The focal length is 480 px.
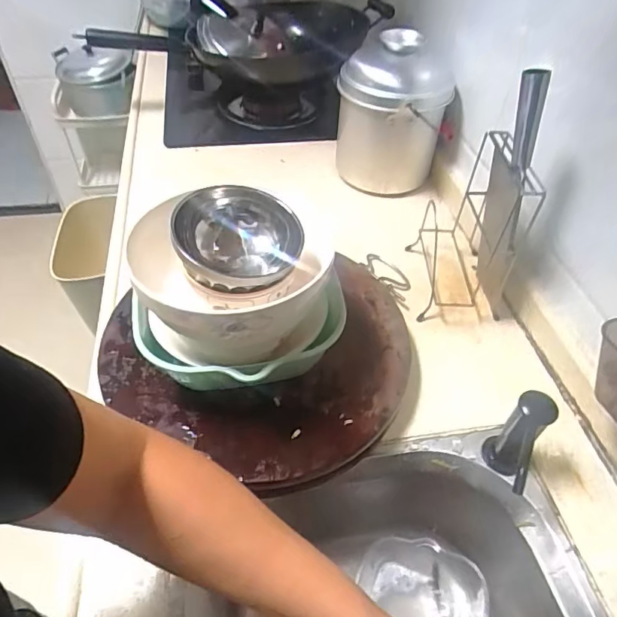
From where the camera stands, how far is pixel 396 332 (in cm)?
62.0

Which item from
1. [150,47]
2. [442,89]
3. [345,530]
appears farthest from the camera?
[150,47]

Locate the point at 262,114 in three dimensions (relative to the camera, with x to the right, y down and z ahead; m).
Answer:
(-0.110, -0.466, 1.167)

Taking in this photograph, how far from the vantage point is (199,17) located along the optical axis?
3.899ft

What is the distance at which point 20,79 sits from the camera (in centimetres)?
173.1

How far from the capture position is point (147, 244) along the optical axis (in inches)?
18.84

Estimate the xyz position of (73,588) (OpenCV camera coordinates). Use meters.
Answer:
(-0.208, 0.248, 0.429)

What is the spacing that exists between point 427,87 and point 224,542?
2.459ft

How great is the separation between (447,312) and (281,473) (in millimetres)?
352

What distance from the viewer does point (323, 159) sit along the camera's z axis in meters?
1.001

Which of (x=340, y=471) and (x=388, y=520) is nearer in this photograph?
(x=340, y=471)

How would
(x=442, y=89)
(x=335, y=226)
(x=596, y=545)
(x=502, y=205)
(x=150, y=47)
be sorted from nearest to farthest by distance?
(x=596, y=545) < (x=502, y=205) < (x=442, y=89) < (x=335, y=226) < (x=150, y=47)

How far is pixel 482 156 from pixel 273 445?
48.2 centimetres

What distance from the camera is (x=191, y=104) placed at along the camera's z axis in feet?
4.843

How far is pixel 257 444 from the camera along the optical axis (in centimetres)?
50.1

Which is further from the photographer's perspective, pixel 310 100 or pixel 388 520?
pixel 310 100

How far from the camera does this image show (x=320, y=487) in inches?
20.79

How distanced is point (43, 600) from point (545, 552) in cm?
47.2

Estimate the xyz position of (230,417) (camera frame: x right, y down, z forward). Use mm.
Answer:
(-84, 118, 522)

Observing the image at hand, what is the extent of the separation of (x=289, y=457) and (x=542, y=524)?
0.275 m

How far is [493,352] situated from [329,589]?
0.453 m

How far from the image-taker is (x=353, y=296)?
66.2cm

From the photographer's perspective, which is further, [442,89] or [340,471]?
[442,89]
